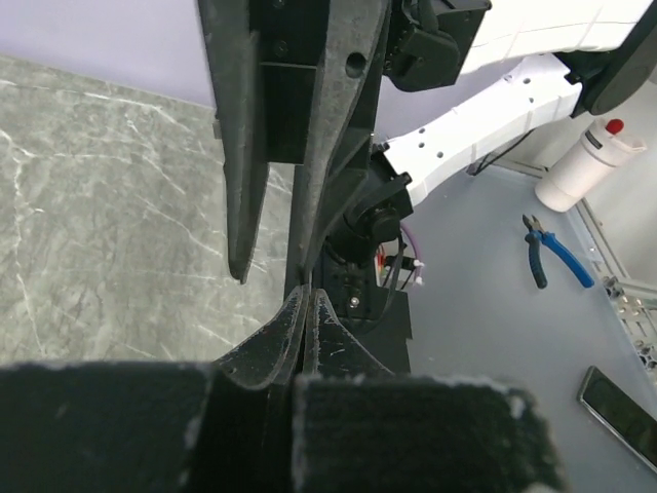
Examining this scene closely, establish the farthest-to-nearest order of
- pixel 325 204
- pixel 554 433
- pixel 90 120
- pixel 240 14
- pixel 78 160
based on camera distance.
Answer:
pixel 90 120 → pixel 78 160 → pixel 554 433 → pixel 325 204 → pixel 240 14

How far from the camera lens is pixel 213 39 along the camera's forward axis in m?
0.138

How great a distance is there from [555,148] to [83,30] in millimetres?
894

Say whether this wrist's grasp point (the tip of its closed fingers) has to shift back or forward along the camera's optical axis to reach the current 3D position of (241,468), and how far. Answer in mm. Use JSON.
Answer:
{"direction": "back", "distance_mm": 99}

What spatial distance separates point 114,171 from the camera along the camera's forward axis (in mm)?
500

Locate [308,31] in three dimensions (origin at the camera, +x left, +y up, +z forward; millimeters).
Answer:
(7, 81, 149)

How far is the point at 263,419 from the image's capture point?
4.9 centimetres

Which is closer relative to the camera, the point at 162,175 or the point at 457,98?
the point at 162,175

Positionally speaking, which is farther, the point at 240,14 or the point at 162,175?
the point at 162,175

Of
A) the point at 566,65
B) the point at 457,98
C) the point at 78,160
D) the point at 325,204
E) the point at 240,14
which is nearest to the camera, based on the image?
the point at 240,14

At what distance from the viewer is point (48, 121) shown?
1.689 ft

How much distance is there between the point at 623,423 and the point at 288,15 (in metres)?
0.599

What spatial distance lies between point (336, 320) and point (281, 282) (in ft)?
1.222

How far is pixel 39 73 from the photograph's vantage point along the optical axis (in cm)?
56.2

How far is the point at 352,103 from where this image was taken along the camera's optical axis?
0.141 m

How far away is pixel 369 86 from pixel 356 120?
15mm

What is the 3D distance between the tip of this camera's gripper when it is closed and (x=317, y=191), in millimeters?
39

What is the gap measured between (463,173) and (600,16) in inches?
16.59

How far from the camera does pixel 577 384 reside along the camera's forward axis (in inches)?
20.41

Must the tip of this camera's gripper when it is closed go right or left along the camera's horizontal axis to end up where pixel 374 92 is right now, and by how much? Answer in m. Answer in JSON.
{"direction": "right", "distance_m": 0.026}

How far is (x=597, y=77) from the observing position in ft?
1.245

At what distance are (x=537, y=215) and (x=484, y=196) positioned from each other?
4.39 inches

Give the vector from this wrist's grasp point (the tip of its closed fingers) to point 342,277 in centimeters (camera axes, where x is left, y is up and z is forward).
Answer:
(-2.4, -1.7, 34.4)

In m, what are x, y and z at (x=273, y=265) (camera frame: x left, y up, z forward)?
(0.065, -0.020, 0.488)

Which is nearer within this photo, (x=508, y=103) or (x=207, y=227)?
(x=508, y=103)

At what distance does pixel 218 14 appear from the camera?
13.6cm

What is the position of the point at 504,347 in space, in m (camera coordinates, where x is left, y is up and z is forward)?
(-0.229, -0.127, 0.516)
